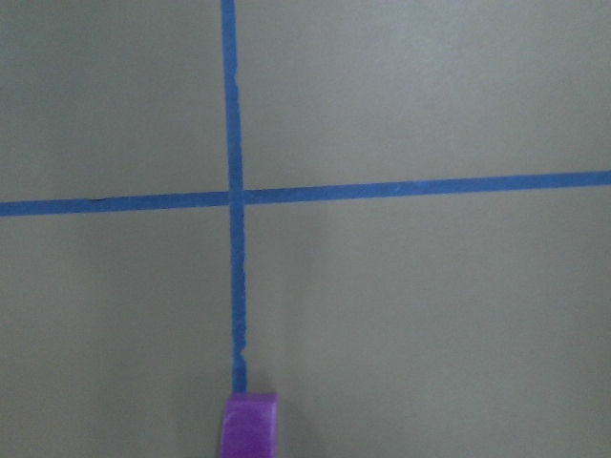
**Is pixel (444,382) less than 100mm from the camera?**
No

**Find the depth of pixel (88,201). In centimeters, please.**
Roughly 30.2cm

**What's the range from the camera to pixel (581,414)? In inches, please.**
Roughly 11.1in

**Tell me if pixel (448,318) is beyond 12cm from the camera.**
Yes

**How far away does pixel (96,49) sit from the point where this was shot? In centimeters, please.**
Roughly 31.2cm

